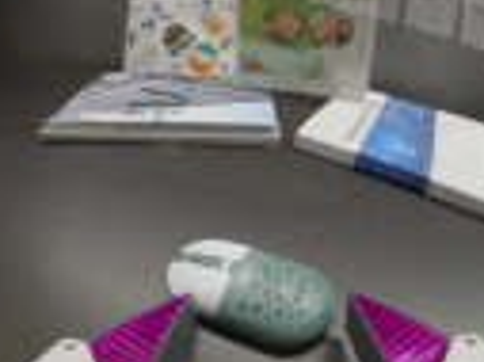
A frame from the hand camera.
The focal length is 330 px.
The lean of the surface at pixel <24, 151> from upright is 90 deg.
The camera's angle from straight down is 56 deg.
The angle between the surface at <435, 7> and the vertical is 0 deg.
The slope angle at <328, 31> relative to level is 89 deg.
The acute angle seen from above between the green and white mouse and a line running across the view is 22 deg.
